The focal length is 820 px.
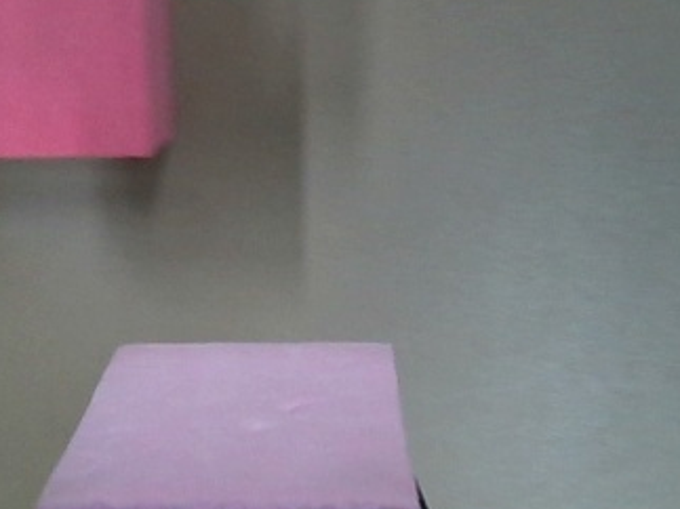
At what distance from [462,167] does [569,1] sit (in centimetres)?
6.5

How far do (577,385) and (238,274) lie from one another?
0.13 metres

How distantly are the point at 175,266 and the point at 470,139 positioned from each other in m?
0.12

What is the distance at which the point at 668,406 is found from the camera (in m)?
0.30

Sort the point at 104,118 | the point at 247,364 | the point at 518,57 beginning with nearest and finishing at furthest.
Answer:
the point at 247,364 < the point at 104,118 < the point at 518,57

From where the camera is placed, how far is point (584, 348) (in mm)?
298

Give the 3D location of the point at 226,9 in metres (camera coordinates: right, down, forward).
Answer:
(-0.039, -0.085, 0.276)

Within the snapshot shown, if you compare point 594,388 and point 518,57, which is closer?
point 518,57

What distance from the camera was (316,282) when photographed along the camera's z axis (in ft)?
0.98

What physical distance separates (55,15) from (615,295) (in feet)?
0.68

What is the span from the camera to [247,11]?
27.6 cm

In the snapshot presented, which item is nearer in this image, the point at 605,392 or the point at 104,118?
the point at 104,118

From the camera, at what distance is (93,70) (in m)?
0.22

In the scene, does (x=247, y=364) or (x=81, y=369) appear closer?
(x=247, y=364)

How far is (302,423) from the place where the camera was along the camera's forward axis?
0.14 meters

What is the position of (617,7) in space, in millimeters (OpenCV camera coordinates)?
(92, -82, 269)

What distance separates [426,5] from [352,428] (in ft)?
0.57

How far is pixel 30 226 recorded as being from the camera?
0.981 feet

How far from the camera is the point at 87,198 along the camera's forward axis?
0.29 meters

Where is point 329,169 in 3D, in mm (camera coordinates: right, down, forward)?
(-4, -30, 287)

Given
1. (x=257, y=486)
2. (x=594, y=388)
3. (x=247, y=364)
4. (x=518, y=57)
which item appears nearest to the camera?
(x=257, y=486)

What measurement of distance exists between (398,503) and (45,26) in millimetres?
168

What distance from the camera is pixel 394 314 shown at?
299mm
